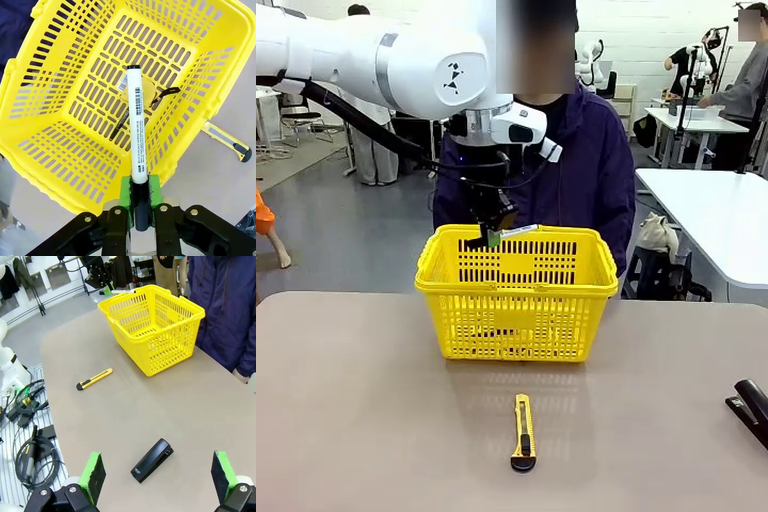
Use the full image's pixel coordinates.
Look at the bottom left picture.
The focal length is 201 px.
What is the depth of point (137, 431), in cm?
55.0
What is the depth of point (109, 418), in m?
0.59
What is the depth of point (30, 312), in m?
3.36
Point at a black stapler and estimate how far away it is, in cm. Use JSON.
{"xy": [153, 460], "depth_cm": 44.6}
